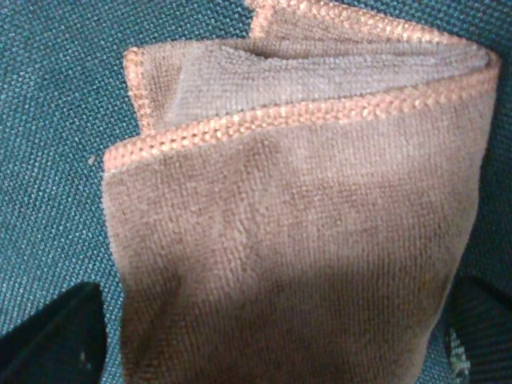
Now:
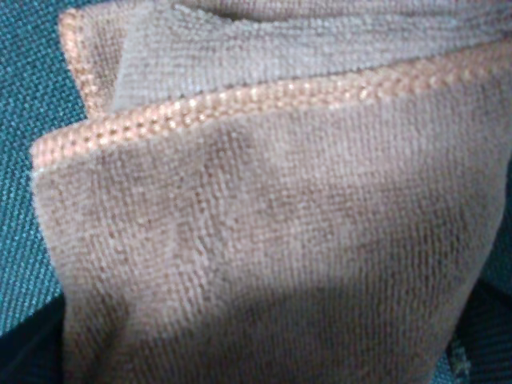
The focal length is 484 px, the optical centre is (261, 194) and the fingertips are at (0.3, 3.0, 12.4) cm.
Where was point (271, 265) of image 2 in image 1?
[293, 245]
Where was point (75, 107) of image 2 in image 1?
[129, 126]
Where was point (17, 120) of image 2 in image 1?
[80, 136]
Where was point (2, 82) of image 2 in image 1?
[70, 104]
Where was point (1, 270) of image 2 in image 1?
[54, 265]
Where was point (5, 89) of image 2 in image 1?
[72, 110]
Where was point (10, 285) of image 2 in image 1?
[61, 278]
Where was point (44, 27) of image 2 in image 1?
[108, 61]
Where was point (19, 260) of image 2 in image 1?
[71, 256]
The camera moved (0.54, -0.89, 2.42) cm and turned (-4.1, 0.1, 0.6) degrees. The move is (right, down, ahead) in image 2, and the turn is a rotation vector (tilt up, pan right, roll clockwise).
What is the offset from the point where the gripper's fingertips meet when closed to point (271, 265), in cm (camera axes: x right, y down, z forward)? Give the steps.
Same point in image 1: (293, 245)
Lens distortion: small
With the camera's turn undone = (293, 245) rotated by (4.1, -0.1, -0.6) degrees = (292, 210)
Shift in y = 210 − 265 = -55 px
Pixels from centre = 210 − 194 = 16 px
Depth = (focal length × move down − pixels from centre × move ahead) / shift = (484 × (-0.89) − 16 × 2.42) / (-55) = (-430.76 − 38.72) / (-55) = -469.48 / (-55) = 8.5 cm
Right of the camera = (x − centre x) × depth / focal length = (271 − 261) × 8.5 / 484 = 0.2 cm
Down from the camera = (y − centre y) × depth / focal length = (265 − 194) × 8.5 / 484 = 1.2 cm
From the fingertips = (right, down, depth) − fingertips = (0.2, 1.2, 8.5) − (0.3, 3.0, 12.4) = (-0.1, -1.8, -3.9) cm
Would closing now pinch that exact spot? no
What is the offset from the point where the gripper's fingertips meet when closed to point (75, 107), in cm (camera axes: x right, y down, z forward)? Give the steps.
Same point in image 1: (129, 126)
Lens distortion: small
With the camera's turn undone = (129, 126) rotated by (4.1, -0.1, -0.6) degrees = (126, 92)
Shift in x = 126 − 75 = 51 px
Pixels from centre = 126 − 261 = -135 px
Depth = (focal length × move right − pixels from centre × move ahead) / shift = (484 × 0.54 − (-135) × 2.42) / 51 = (261.36 − (-326.7)) / 51 = 588.06 / 51 = 11.5 cm
Right of the camera = (x − centre x) × depth / focal length = (75 − 261) × 11.5 / 484 = -4.4 cm
Down from the camera = (y − centre y) × depth / focal length = (107 − 194) × 11.5 / 484 = -2.1 cm
From the fingertips = (right, down, depth) − fingertips = (-4.4, -2.1, 11.5) − (0.3, 3.0, 12.4) = (-4.7, -5.1, -0.9) cm
Would closing now pinch that exact spot? no
